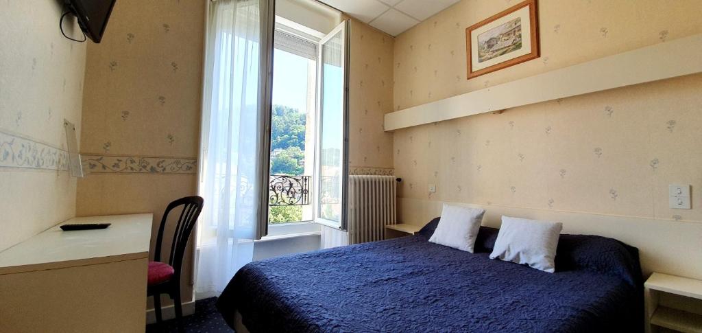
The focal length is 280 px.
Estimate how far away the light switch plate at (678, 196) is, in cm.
165.0
